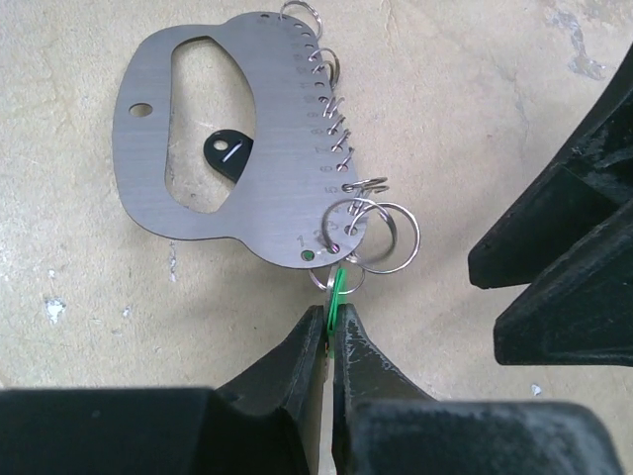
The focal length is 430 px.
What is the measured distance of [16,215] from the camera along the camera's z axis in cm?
16.0

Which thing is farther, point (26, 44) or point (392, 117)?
point (392, 117)

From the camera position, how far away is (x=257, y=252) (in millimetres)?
127

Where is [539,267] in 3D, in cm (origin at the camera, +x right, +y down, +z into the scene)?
(7.3, 1.0, 13.2)

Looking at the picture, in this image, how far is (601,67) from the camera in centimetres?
28.7

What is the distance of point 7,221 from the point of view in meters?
0.158

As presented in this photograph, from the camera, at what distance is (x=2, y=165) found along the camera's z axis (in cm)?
16.3

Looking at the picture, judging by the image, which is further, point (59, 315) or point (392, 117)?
point (392, 117)

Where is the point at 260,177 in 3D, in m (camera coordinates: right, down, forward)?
(-0.018, -0.020, 0.144)

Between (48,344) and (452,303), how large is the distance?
0.535 feet

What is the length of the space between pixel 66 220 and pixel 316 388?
126 mm

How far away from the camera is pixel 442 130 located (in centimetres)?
22.7

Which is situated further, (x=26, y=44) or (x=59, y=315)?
(x=26, y=44)

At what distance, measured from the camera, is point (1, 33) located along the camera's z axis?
17.6 cm

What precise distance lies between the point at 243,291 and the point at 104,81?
104 millimetres

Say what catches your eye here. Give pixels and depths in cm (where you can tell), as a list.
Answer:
- keyring (266, 188)
- dark-headed key (228, 153): 18.2 cm
- green key (334, 297): 13.2 cm

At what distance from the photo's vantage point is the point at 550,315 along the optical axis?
0.094 m

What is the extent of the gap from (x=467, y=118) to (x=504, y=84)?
43 millimetres
